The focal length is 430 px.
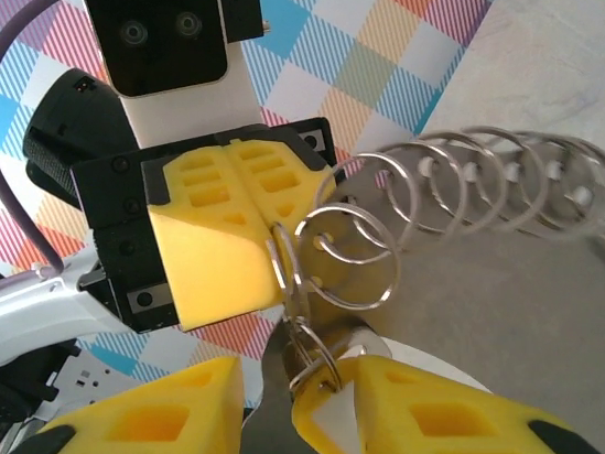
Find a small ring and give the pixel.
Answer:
(312, 365)

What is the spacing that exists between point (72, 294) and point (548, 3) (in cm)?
63.0

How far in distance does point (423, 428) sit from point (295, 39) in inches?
28.77

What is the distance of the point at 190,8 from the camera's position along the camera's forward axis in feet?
0.465

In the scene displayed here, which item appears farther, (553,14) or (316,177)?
(553,14)

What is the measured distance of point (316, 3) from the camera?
27.78 inches

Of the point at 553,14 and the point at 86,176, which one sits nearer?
the point at 86,176

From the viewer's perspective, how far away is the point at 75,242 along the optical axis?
735mm

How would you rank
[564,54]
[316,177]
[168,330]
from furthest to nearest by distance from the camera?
[168,330]
[564,54]
[316,177]

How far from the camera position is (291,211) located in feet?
0.342

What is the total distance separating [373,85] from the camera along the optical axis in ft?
2.478

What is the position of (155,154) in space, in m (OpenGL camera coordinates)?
(-0.054, 0.027, -0.157)

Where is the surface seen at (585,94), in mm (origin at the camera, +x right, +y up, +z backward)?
(277, 130, -424)

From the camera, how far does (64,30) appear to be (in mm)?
653

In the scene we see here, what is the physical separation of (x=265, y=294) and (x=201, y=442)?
0.038 meters

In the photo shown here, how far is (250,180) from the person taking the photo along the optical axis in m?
0.119

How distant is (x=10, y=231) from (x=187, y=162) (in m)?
0.734

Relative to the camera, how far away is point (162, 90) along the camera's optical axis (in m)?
0.154
